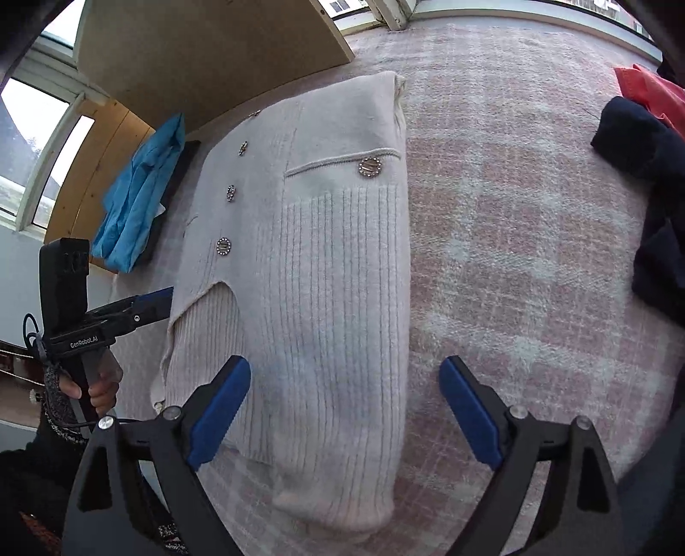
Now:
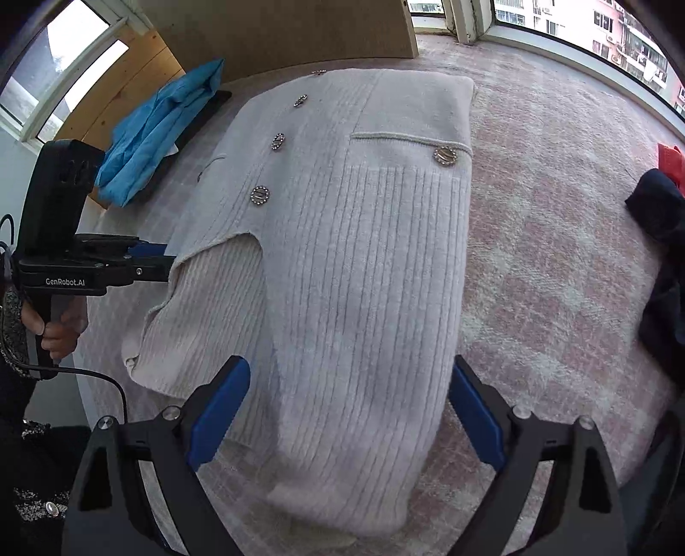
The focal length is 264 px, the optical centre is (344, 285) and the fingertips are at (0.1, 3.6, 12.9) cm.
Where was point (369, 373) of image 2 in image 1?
[331, 389]
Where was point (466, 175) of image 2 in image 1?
[394, 179]
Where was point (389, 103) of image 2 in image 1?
[313, 129]
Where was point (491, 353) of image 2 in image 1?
[463, 347]
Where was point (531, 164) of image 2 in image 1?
[477, 137]
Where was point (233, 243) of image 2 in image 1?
[214, 291]
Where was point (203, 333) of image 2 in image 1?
[209, 374]
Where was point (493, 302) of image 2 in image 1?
[456, 294]
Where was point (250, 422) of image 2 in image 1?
[264, 443]
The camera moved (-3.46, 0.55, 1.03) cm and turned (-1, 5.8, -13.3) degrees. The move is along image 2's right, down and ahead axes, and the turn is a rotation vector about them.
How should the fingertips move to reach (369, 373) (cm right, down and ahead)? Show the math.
Same point in image 1: (331, 389)
Lens distortion: small
Without the rotation = (331, 389) rotated by (1, -5.8, 13.3) degrees = (281, 376)
Shift in x = 281 − 369 = -88 px
Pixels from centre = 281 − 344 = -63 px
Depth = (focal length × move right − pixels from centre × move ahead) ÷ shift = (264 × (-3.46) − (-63) × 1.03) ÷ (-88) = (-913.44 − (-64.89)) ÷ (-88) = -848.55 ÷ (-88) = 9.6 cm
Right of the camera = (x − centre x) × depth ÷ focal length = (369 − 344) × 9.6 ÷ 264 = 0.9 cm
Down from the camera = (y − centre y) × depth ÷ focal length = (373 − 285) × 9.6 ÷ 264 = 3.2 cm
Offset = (right, down, depth) − fingertips = (0.9, 3.2, 9.6) − (0.1, 3.6, 12.9) = (0.8, -0.4, -3.3) cm
Between the fingers? maybe
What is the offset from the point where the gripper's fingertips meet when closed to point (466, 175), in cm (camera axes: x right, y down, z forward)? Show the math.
Same point in image 1: (394, 179)
Lens distortion: too large to triangulate
Depth by eye ≈ 11.0 cm
Right of the camera ≈ 5.9 cm
Down from the camera ≈ -5.3 cm
Offset = (right, down, depth) − fingertips = (5.9, -5.3, 11.0) − (0.1, 3.6, 12.9) = (5.8, -8.9, -1.9) cm
Between the fingers? no
